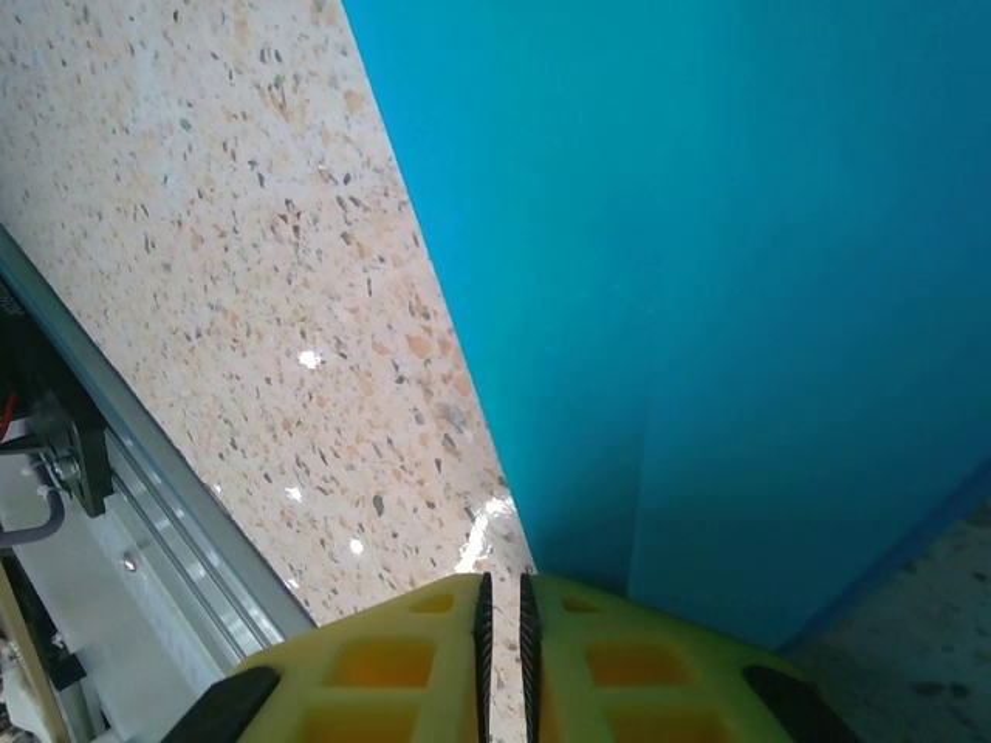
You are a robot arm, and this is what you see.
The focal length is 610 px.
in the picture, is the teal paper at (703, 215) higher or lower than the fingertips Higher.
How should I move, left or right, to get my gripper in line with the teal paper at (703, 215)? Right.
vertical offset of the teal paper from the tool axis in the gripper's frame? 0.060 metres up.
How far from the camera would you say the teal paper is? About 0.061 metres.
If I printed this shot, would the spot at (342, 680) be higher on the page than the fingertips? No.
